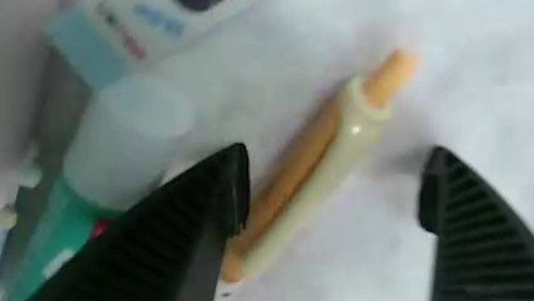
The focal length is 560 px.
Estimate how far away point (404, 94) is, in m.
0.13
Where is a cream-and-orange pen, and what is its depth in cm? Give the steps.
Location: (349, 123)
Opposite edges: (292, 145), (338, 184)
Size in the image = sqrt((338 - 292)**2 + (184 - 145)**2) = 60 px
Real size ~ 1.4 cm
Distance from the camera = focal length * real size / size in the image = 560 * 1.4 / 60 = 13.1 cm
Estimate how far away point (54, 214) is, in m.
0.13
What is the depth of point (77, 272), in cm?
9.3
